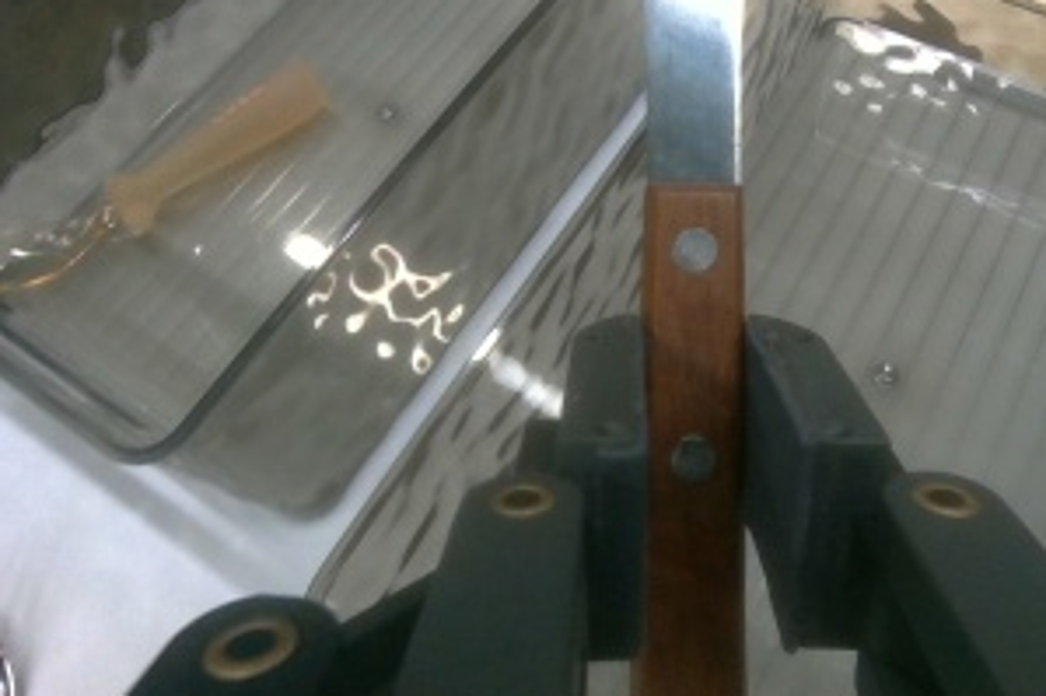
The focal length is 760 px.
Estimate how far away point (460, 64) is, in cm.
28.5
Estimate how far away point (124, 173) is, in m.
0.271
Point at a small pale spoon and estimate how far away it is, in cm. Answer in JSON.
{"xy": [15, 260], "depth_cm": 25.4}
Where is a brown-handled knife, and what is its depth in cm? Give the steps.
Pixel: (690, 666)
Edge pixels: (648, 325), (743, 325)
Size in the image = 743 - 648 = 95 px
True size ~ 1.1 cm
Depth = focal length * true size / size in the image = 760 * 1.1 / 95 = 8.8 cm
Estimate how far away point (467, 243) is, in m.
0.214
